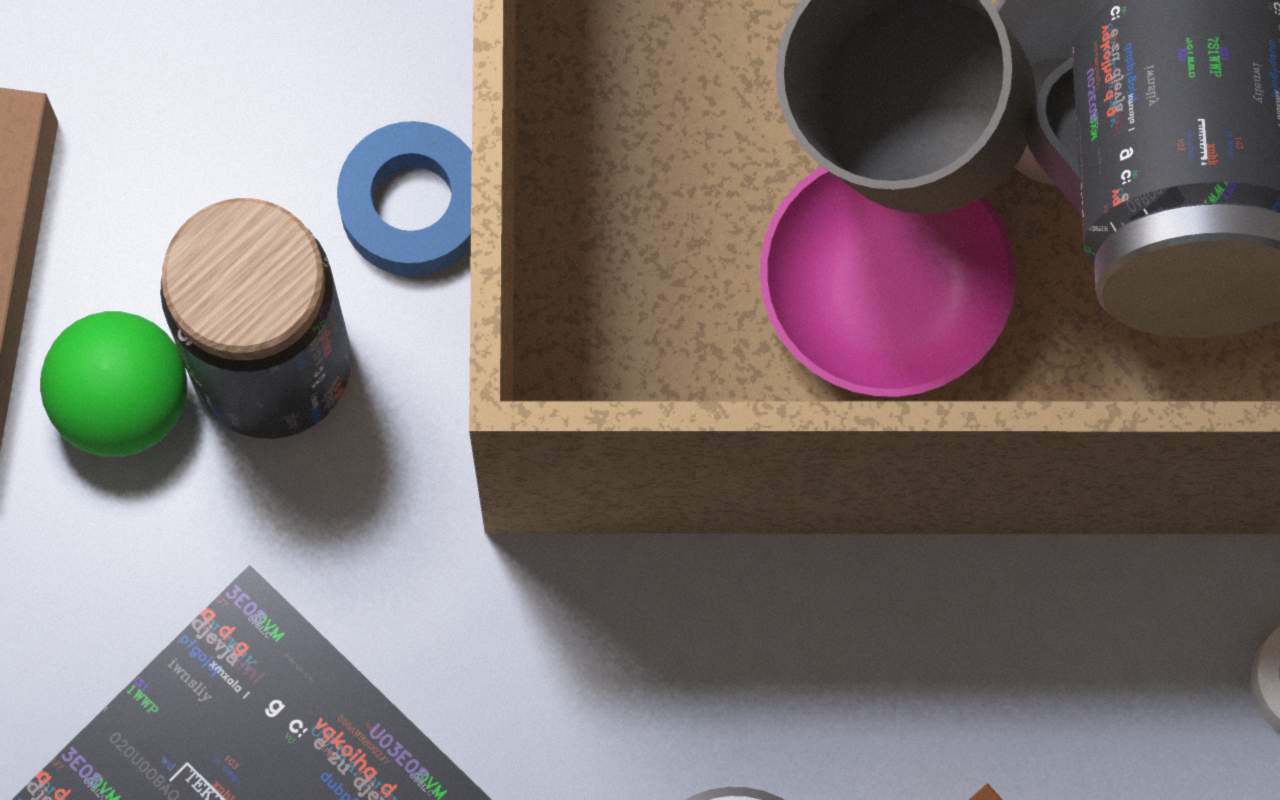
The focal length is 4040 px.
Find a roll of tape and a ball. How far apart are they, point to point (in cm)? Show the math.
Roll of tape: at (391, 158), depth ≈ 159.8 cm
Ball: at (113, 383), depth ≈ 153.6 cm
Difference across the image ≈ 13.6 cm
Depth difference = 159.8 - 153.6 = 6.2 cm
Total distance = sqrt(difference across the image^2 + depth difference^2) = sqrt(13.6^2 + 6.2^2) = 14.9 cm
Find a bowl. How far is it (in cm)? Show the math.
Pixel: (884, 287)
Edge pixels: (760, 266), (1010, 309)
Span in the image = sqrt((1010 - 760)^2 + (309 - 266)^2) = 254 px
True span ≈ 9.9 cm
Distance from the camera = focal length * true span / span in the image = 4040 * 9.9 / 254 = 157.5 cm
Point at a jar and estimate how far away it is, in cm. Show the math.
Pixel: (256, 317)
Edge pixels: (176, 345), (336, 291)
Span in the image = sqrt((336 - 176)^2 + (345 - 291)^2) = 169 px
True span ≈ 6.2 cm
Distance from the camera = focal length * true span / span in the image = 4040 * 6.2 / 169 = 148.2 cm
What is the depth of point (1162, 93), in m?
1.412
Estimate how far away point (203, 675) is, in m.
1.539
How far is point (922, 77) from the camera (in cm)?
154.2
